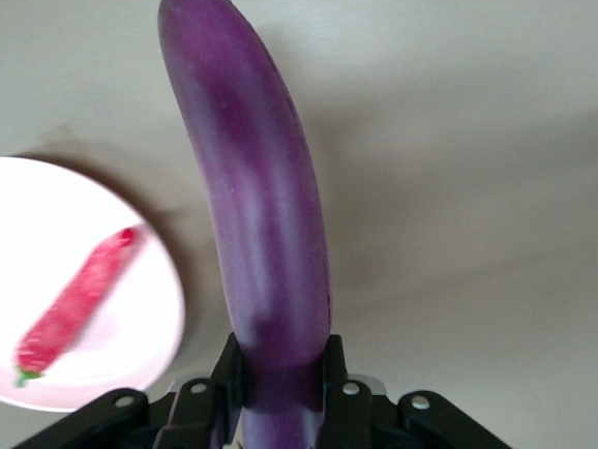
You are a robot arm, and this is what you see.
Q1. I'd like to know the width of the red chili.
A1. About 1.0 in.

